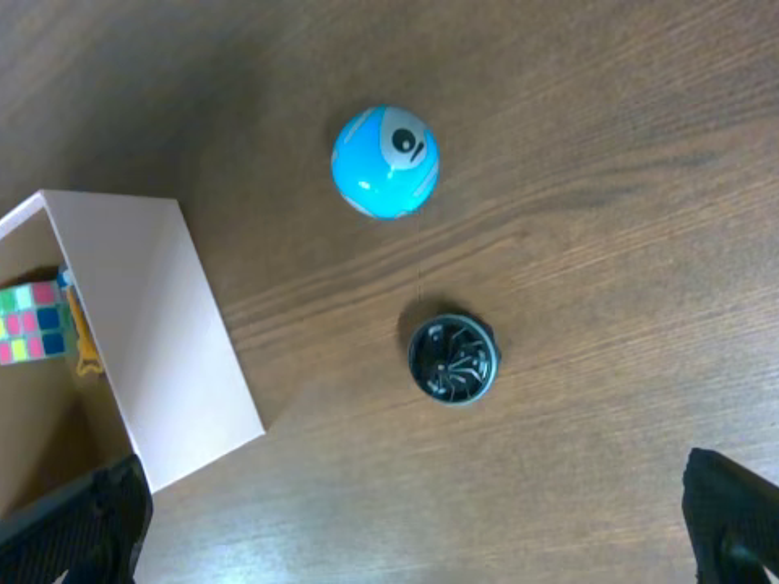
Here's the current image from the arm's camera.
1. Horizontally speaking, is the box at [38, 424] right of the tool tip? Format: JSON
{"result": false}
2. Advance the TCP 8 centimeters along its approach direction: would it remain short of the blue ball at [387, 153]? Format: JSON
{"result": true}
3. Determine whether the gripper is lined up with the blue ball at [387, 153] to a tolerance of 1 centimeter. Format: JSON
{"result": false}
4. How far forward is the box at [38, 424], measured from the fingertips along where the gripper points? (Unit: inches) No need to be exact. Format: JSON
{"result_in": 10}
